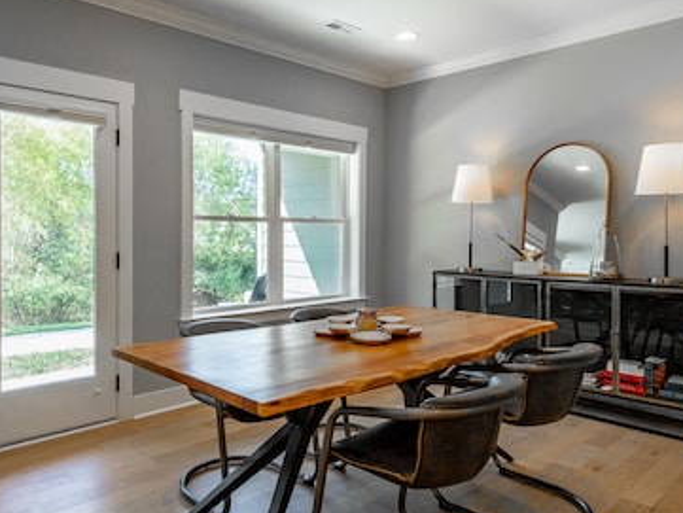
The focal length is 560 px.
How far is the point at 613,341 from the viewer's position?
3.77m

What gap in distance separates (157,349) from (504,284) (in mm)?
2890

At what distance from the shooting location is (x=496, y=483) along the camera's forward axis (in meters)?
2.79

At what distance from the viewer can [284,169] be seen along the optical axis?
4.50 m

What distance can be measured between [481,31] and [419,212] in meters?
1.63

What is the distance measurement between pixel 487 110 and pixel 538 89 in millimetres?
427

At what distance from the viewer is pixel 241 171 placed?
4.17 metres

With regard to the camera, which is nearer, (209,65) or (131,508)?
(131,508)

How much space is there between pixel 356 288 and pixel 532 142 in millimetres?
1893

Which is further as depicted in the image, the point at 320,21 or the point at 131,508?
the point at 320,21

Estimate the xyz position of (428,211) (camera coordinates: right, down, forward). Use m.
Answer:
(0.75, -0.41, 5.11)

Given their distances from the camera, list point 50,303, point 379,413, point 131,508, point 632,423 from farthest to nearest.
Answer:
1. point 632,423
2. point 50,303
3. point 131,508
4. point 379,413

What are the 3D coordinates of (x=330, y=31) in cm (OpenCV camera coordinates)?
(-10, -165, 408)

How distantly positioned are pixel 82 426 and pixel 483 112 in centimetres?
379

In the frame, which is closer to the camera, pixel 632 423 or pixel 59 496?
pixel 59 496

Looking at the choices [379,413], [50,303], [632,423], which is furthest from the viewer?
[632,423]

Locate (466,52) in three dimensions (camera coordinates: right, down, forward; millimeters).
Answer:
(990, -1663, 4633)

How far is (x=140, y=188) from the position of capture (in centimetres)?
347

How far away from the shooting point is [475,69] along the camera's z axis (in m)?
4.76

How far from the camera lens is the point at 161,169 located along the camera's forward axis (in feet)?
11.7

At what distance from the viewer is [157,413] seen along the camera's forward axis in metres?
3.58

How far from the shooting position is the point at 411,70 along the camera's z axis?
5.13 meters

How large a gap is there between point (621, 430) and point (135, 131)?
3.52m
